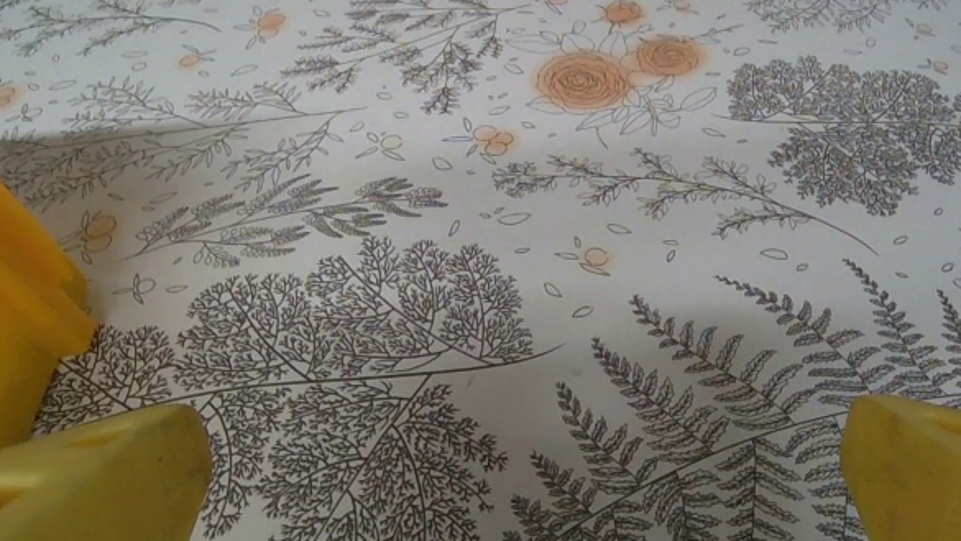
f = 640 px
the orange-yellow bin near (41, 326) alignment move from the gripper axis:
left by 13.2 centimetres, down by 3.7 centimetres
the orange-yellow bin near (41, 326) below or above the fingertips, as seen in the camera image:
above
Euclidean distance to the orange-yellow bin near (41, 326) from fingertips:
15.6 centimetres
